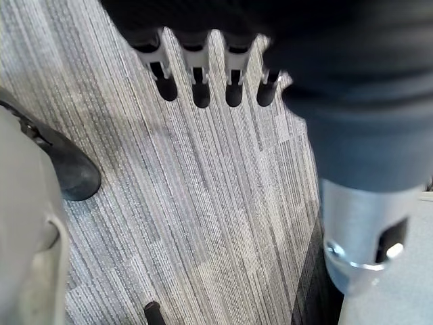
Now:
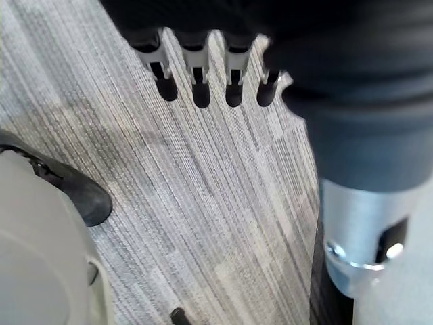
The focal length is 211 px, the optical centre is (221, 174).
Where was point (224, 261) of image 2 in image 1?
[210, 260]
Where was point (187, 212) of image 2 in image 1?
[178, 203]
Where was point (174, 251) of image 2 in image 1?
[159, 241]
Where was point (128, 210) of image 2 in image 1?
[117, 190]
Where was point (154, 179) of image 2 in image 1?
[149, 162]
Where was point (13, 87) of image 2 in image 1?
[16, 44]
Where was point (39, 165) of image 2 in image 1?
[29, 127]
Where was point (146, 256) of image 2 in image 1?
[128, 242]
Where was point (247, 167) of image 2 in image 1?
[247, 166]
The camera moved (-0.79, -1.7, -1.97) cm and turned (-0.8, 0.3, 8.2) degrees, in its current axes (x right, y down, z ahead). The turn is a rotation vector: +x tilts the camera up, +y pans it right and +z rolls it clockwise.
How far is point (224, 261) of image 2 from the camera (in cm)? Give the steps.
Same point in image 1: (210, 260)
Lens distortion: small
With the camera's turn undone = (210, 260) rotated by (0.8, -0.3, -8.2) degrees = (221, 257)
Parallax in y = 257 − 261 = -4 px, too small to triangulate
Estimated depth ≈ 50.2 cm
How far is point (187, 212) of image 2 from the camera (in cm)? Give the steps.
Same point in image 1: (178, 203)
Lens distortion: small
With the camera's turn undone = (178, 203) rotated by (0.8, -0.3, -8.2) degrees = (181, 206)
Parallax in x = 181 − 187 = -6 px, too small to triangulate
Estimated depth ≈ 45.6 cm
